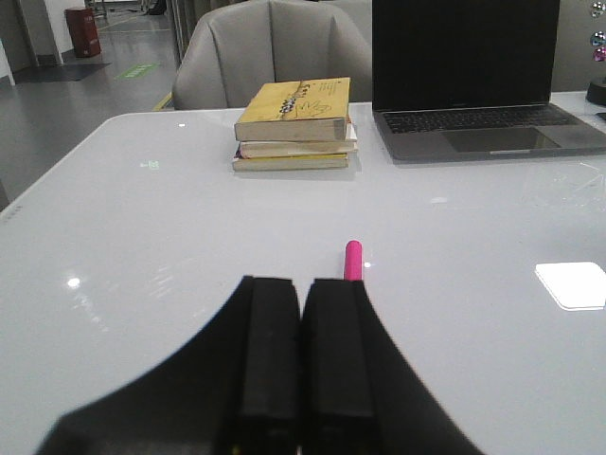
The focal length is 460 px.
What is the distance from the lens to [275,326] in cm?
9.4

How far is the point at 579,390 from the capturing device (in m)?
0.293

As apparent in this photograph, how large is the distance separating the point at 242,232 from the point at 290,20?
0.792 m

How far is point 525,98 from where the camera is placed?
79.1 cm

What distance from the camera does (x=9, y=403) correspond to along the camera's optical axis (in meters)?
0.303

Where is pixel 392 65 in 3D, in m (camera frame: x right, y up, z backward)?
(0.147, 0.232, -0.772)

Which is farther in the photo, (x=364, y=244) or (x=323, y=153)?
(x=323, y=153)

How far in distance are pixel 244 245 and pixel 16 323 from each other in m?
0.198

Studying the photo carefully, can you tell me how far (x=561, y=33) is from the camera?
104.7 centimetres

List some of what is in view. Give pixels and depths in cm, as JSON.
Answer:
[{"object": "pink marker", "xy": [352, 261], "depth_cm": 40.0}]

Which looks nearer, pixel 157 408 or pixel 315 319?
pixel 157 408

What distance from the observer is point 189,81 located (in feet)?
3.367

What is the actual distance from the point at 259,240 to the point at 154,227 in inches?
4.75

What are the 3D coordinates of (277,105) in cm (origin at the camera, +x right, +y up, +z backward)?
(-3.7, 14.3, -65.8)

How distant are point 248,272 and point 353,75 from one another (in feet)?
2.506

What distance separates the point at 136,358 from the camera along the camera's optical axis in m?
0.333

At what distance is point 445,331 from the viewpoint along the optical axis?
0.343 meters

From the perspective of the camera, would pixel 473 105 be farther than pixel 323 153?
Yes
